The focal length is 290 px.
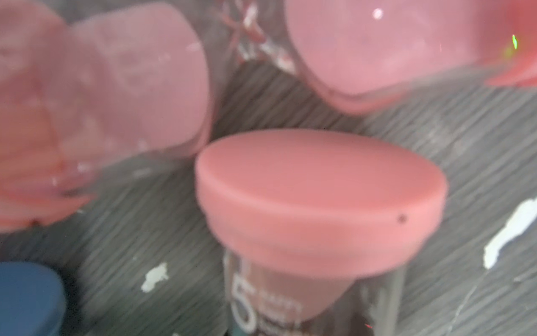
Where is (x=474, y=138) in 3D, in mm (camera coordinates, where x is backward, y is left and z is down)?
(-65, -53, -7)

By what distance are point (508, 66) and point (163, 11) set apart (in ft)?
0.249

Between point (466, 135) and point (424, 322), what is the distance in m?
0.059

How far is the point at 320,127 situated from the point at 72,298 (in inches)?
3.74

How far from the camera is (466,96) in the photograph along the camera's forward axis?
6.2 centimetres

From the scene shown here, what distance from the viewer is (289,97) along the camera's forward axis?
0.069 meters

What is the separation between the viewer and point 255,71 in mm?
68

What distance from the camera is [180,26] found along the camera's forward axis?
66 millimetres

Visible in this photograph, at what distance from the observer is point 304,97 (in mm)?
68

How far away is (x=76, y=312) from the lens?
0.104 metres

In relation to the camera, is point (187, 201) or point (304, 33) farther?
point (187, 201)

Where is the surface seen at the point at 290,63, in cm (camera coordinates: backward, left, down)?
(-6.5, -0.5, -2.2)

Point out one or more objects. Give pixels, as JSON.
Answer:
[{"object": "pink-capped glass hourglass", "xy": [319, 197]}]

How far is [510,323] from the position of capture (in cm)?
8.2

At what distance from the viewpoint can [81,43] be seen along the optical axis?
6.9cm

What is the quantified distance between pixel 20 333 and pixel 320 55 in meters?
0.099

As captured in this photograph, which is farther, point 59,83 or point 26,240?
point 26,240
